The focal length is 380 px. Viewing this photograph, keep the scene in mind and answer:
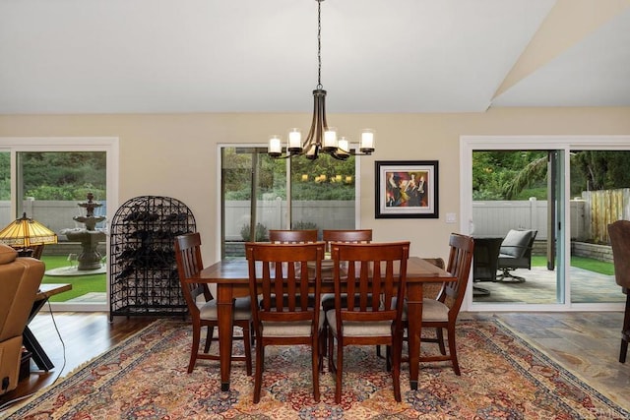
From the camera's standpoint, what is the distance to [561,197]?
435cm

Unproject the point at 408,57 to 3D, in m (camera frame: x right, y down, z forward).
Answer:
(0.85, -1.39, 3.47)

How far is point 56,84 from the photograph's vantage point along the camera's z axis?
12.6ft

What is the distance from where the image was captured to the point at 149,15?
119 inches

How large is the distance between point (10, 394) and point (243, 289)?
1623mm

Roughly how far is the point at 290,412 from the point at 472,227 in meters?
3.05

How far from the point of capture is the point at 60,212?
435 cm

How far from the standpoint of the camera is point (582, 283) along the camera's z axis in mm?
4398

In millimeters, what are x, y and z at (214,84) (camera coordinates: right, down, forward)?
(-1013, -1265, 3818)

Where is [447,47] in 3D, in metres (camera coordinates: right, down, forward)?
(1.16, -1.43, 3.35)

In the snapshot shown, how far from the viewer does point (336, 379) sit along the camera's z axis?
2.46m

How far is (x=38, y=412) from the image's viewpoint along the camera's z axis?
2.19m

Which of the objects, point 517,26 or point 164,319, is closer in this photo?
point 517,26

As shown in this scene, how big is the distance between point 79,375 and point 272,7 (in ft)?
9.99

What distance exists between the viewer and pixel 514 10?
2953 millimetres

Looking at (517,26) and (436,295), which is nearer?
(517,26)

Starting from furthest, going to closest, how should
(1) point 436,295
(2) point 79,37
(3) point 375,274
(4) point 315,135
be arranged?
(1) point 436,295
(2) point 79,37
(4) point 315,135
(3) point 375,274

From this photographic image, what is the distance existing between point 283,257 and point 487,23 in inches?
101

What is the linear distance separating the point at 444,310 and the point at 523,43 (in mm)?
2375

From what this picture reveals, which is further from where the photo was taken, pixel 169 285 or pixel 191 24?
pixel 169 285

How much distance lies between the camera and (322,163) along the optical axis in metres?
4.45

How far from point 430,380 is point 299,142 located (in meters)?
1.85

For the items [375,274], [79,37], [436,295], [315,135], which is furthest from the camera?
[436,295]
